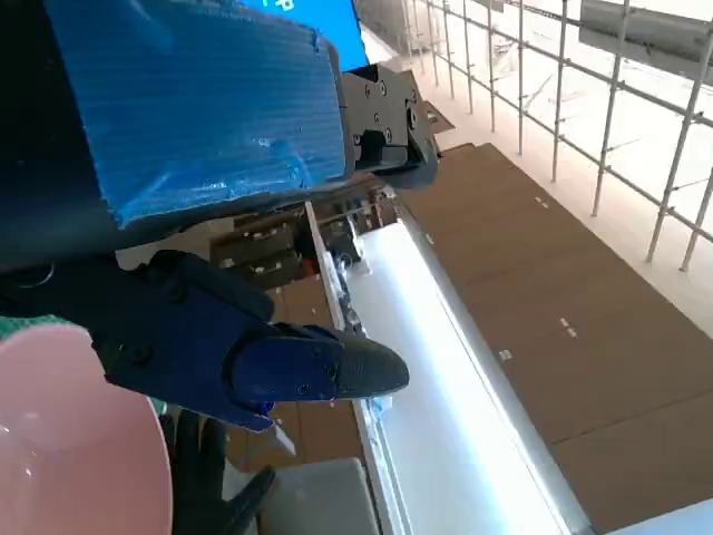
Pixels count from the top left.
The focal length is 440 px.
As far as I can tell, the spot at pixel (x=286, y=424) is 2.03 meters from the camera.
The spot at pixel (x=355, y=318) has a depth from the camera of 2.77 meters.
Of the spot at pixel (x=342, y=292) and the spot at pixel (x=504, y=28), the lower depth value goes to the spot at pixel (x=342, y=292).
